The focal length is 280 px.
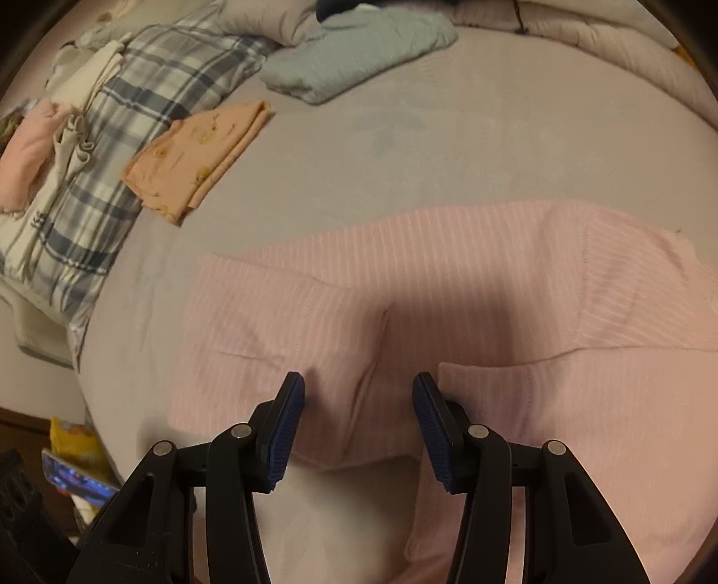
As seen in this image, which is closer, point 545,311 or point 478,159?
point 545,311

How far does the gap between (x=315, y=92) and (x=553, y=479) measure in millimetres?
335

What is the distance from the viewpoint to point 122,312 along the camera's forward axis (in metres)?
0.261

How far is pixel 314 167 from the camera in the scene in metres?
0.204

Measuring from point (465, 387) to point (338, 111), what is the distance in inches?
10.41

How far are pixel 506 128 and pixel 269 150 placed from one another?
8.77 inches

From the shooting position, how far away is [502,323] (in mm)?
119

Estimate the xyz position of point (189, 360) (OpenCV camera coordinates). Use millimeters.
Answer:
(-108, 33, 152)

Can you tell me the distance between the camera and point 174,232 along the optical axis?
0.852 ft

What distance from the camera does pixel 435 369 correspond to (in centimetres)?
12.4

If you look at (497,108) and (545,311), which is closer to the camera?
(545,311)

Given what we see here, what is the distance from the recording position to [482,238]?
136 millimetres

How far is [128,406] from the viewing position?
0.677 feet

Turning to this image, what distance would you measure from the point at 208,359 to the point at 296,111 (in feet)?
0.914

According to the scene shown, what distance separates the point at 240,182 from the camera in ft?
0.784

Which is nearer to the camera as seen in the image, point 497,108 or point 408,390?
point 408,390

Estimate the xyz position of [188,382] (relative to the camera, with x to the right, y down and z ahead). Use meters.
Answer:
(-0.106, 0.046, 0.146)
